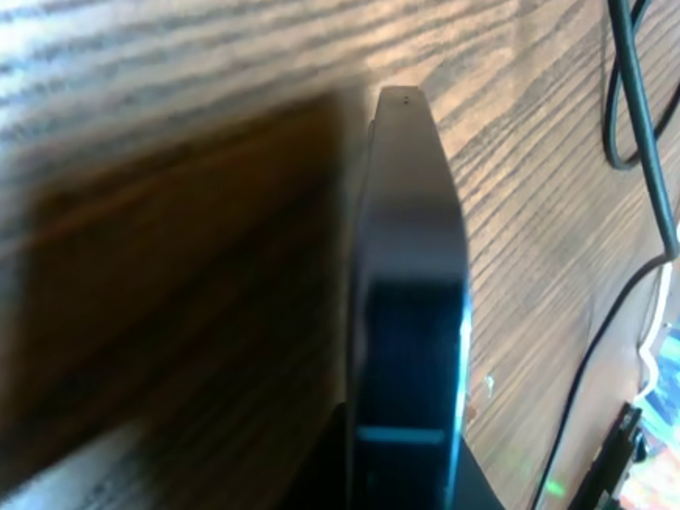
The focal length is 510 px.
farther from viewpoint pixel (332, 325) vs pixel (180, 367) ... Pixel (332, 325)
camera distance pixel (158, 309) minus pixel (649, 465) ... -1.02 metres
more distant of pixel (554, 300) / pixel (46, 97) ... Pixel (554, 300)
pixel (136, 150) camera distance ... 0.07 metres
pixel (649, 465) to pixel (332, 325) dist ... 1.29 metres
